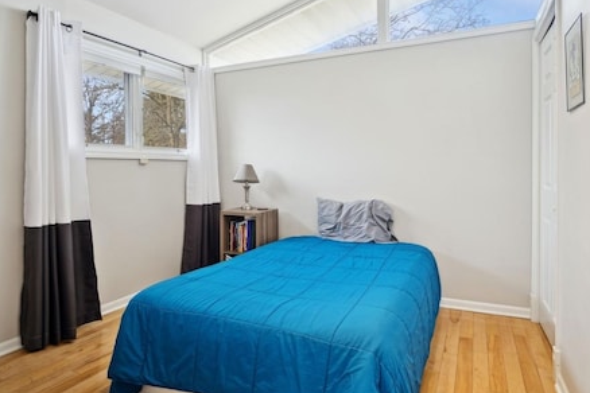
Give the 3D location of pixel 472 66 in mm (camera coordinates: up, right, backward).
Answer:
(1060, 1437, -2859)

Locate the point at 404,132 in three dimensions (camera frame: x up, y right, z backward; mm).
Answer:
(567, 958, -3127)

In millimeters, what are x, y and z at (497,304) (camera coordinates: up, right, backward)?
(-844, 1606, -2942)

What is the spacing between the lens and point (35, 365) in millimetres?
2294

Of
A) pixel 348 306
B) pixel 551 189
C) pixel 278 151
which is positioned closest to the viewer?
pixel 348 306

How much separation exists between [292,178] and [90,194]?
1753 millimetres

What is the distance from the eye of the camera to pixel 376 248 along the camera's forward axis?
2851mm

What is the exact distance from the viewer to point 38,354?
7.96 ft

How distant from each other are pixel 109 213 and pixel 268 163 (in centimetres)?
151

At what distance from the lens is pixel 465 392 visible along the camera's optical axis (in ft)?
6.38

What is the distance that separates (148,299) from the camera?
184cm

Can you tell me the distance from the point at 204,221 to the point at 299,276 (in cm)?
184

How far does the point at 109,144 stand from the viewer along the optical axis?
3.10 m

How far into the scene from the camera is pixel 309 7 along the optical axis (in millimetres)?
3496

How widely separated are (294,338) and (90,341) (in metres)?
1.83

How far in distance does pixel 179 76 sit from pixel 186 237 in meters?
1.63

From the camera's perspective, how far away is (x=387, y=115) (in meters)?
3.18

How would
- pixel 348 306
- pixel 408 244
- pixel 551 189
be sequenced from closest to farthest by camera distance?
pixel 348 306, pixel 551 189, pixel 408 244

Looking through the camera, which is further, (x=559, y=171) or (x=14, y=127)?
(x=14, y=127)

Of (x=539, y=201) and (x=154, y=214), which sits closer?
(x=539, y=201)

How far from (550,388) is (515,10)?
8.65ft

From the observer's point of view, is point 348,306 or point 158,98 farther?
point 158,98

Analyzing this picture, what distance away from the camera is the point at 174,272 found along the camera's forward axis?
369 cm
